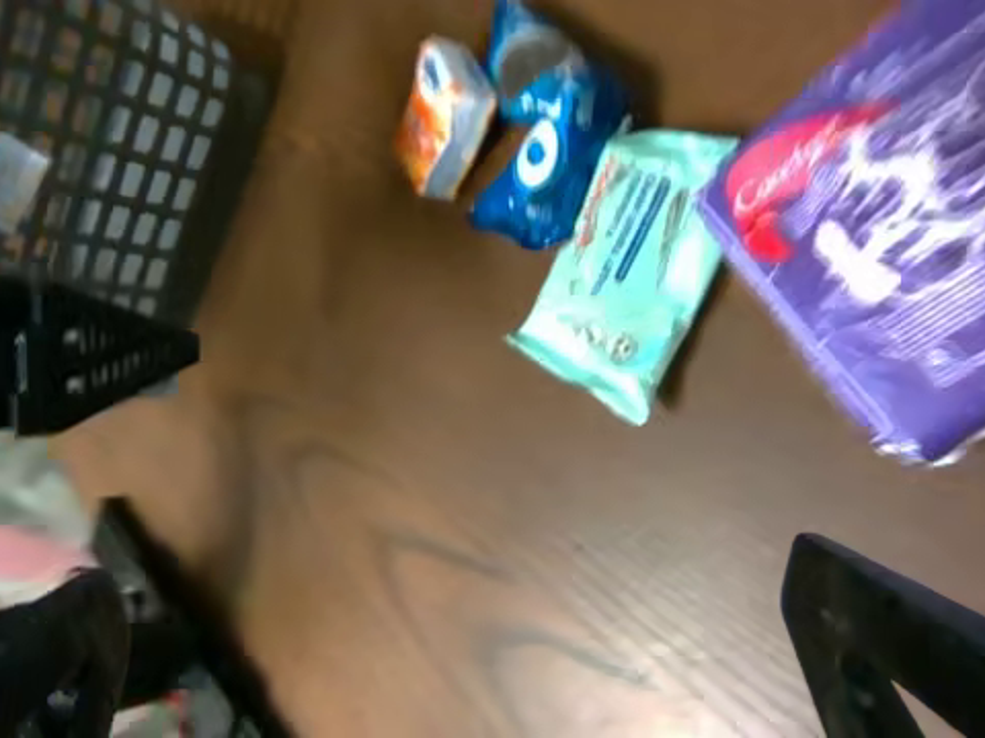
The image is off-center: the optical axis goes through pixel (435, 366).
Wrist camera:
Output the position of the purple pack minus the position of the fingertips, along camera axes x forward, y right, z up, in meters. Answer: (0.103, 0.140, 0.083)
